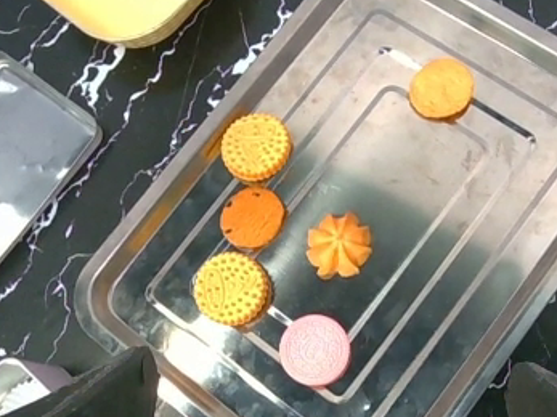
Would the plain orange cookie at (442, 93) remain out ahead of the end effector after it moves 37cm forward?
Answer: no
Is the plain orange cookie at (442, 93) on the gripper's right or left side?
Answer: right
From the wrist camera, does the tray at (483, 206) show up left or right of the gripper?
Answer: right
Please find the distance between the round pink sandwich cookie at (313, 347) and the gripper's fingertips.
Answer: 24.9cm
